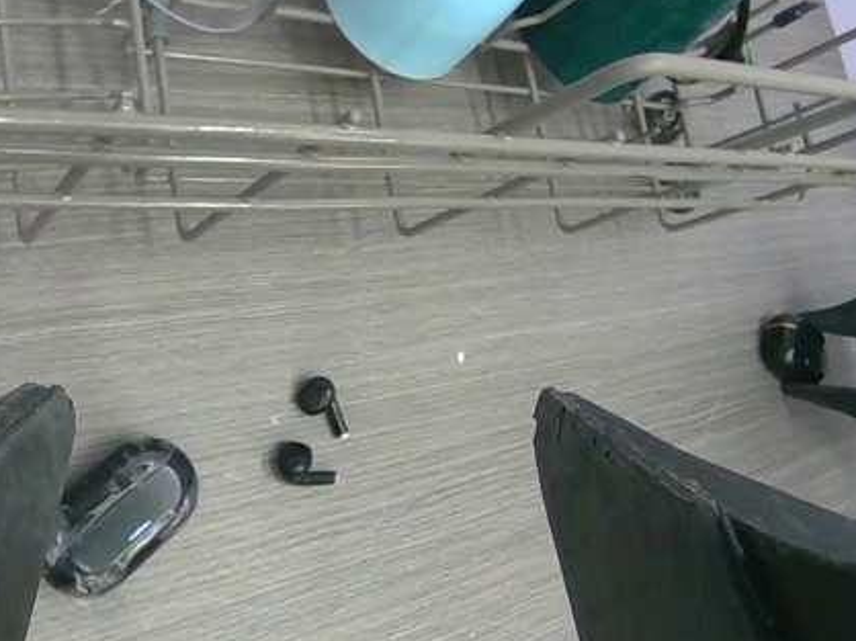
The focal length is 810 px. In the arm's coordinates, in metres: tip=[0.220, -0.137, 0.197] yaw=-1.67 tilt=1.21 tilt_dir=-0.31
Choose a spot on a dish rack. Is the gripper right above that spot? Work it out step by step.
Dish rack: at (338, 164)
Going straight down, the gripper lands at: (70, 474)
Offset right in the picture ≈ 0.038 m
Offset up in the picture ≈ 0.079 m
Picture right, in the arm's axes = (cos(yaw), sin(yaw)) = (cos(-1.67), sin(-1.67)) = (-0.099, -0.995)
Picture up, in the arm's axes = (-sin(yaw), cos(yaw)) = (0.995, -0.099)
Move = offset right × picture right + offset up × picture up = 0.038 × (-0.099, -0.995) + 0.079 × (0.995, -0.099) = (0.075, -0.046) m
New position = tip + move = (0.220, -0.137) + (0.075, -0.046) = (0.295, -0.183) m
Distance to move = √(0.075² + (-0.046)²) = 0.088 m
Lined up (within 0.02 m)? 0.088 ≥ 0.02, so no
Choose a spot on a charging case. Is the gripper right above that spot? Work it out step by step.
Charging case: at (121, 515)
Going straight down, the gripper lands at: (70, 474)
Offset right in the picture ≈ 0.014 m
Offset up in the picture ≈ -0.016 m
Picture right, in the arm's axes = (cos(yaw), sin(yaw)) = (cos(-1.67), sin(-1.67)) = (-0.099, -0.995)
Picture up, in the arm's axes = (-sin(yaw), cos(yaw)) = (0.995, -0.099)
Move = offset right × picture right + offset up × picture up = 0.014 × (-0.099, -0.995) + (-0.016) × (0.995, -0.099) = (-0.017, -0.012) m
New position = tip + move = (0.220, -0.137) + (-0.017, -0.012) = (0.203, -0.149) m
Distance to move = √((-0.017)² + (-0.012)²) = 0.021 m
Lined up (within 0.02 m)? 0.021 ≥ 0.02, so no
